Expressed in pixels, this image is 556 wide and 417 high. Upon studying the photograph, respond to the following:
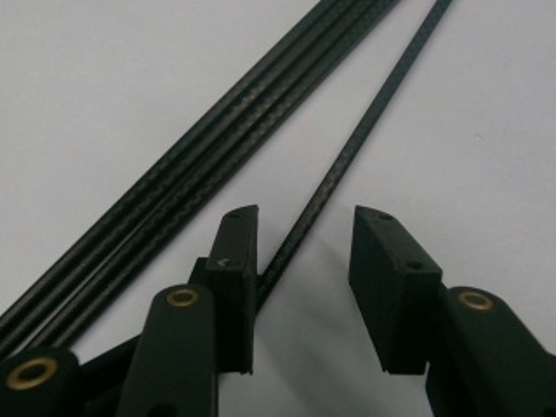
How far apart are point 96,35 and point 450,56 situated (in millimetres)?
143

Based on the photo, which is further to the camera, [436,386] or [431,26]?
[431,26]

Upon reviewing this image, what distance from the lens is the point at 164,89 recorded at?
5.56 inches

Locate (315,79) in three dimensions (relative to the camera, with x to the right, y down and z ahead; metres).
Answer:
(0.014, -0.048, 0.140)

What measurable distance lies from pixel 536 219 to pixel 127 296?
0.427ft

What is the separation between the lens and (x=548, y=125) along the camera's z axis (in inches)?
5.40

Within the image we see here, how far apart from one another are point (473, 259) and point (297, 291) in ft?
0.180

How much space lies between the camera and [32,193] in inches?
4.83

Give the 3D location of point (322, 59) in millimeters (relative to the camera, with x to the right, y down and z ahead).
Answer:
(17, -56, 143)

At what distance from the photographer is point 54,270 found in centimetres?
11.1

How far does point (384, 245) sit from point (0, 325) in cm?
10.8

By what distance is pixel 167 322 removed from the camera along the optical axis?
0.193 feet

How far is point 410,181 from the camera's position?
5.01 inches

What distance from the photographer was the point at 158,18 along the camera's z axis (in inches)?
6.15

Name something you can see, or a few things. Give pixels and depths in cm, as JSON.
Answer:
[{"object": "single black rod", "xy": [353, 145], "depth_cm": 13.3}]

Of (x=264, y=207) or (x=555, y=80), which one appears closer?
(x=264, y=207)

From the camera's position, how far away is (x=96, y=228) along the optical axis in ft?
0.382

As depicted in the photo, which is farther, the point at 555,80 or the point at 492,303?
the point at 555,80
